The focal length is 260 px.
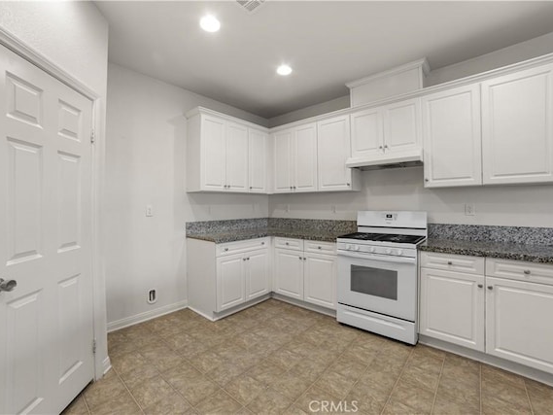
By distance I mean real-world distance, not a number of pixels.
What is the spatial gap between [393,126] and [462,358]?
222 centimetres

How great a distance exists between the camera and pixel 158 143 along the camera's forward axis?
3034 millimetres

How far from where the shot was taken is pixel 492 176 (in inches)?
92.2

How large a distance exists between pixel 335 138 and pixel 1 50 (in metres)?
2.91

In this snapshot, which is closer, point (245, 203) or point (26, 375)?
point (26, 375)

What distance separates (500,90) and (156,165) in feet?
11.2

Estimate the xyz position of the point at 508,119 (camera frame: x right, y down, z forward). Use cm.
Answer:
(193, -74, 226)

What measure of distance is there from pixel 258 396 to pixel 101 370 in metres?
1.18

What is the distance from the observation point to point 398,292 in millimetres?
2472

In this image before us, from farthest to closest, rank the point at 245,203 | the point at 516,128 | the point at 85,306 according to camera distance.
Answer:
the point at 245,203, the point at 516,128, the point at 85,306

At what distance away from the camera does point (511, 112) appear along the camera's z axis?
88.5 inches

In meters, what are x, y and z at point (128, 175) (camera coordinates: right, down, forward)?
(-1.59, -0.35, 2.76)

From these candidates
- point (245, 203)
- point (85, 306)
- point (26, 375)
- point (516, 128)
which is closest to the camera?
point (26, 375)

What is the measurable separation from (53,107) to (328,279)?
9.25 feet

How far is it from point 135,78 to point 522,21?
3609 millimetres

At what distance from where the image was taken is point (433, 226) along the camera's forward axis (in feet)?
9.43

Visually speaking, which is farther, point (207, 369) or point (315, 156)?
point (315, 156)

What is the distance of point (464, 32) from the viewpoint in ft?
7.58

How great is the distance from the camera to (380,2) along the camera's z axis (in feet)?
6.40

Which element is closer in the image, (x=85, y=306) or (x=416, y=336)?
(x=85, y=306)

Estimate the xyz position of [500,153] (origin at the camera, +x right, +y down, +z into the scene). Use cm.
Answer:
(190, -46, 230)

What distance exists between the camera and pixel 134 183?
2.81m

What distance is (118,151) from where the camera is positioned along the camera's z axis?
2.68m
